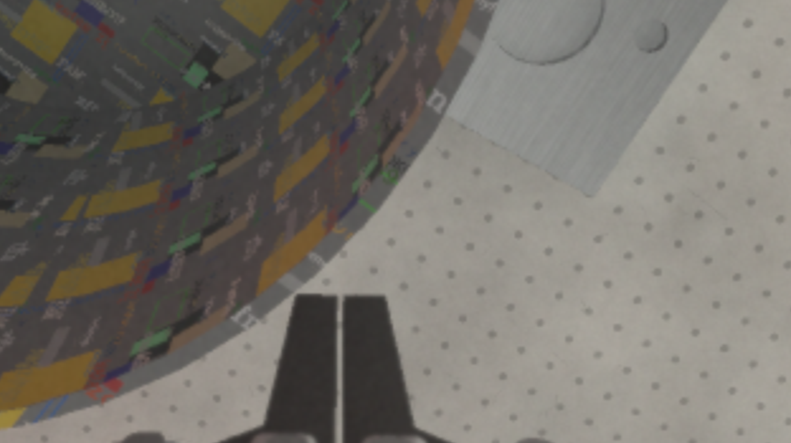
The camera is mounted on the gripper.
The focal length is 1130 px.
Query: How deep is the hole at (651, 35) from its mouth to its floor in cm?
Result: 0.4
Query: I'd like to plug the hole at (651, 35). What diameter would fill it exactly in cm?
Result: 1.1
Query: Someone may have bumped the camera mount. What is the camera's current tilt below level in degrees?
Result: 71
